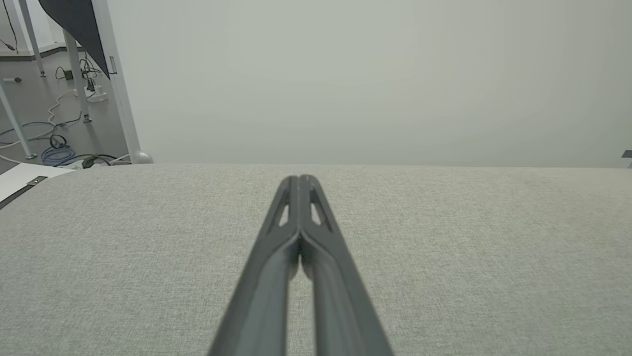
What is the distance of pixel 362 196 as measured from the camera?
384 millimetres

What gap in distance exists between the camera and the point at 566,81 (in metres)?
0.651

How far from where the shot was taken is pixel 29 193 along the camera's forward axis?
371mm

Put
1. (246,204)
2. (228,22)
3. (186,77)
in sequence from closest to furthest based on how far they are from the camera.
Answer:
(246,204), (228,22), (186,77)

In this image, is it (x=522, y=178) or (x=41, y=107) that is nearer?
(x=522, y=178)

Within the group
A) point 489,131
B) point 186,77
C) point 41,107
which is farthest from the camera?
point 41,107

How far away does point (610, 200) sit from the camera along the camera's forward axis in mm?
425

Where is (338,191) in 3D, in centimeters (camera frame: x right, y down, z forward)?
(2.7, 1.6, 39.2)

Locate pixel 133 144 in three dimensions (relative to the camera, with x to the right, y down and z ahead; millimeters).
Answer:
(-416, -76, 669)

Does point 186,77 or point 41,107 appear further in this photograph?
point 41,107

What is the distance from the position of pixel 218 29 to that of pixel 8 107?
1013mm

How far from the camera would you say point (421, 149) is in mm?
719

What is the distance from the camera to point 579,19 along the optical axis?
0.584 m

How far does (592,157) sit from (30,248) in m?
1.052

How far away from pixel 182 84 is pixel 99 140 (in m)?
0.904

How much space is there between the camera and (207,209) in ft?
1.115

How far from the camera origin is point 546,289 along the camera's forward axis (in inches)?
11.18

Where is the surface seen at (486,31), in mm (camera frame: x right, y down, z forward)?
(313, -270, 584)

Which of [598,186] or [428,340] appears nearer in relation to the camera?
[428,340]

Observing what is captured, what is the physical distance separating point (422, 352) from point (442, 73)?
543mm

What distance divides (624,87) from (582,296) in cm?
63.6

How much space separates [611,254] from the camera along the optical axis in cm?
32.9

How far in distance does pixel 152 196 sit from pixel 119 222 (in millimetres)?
52
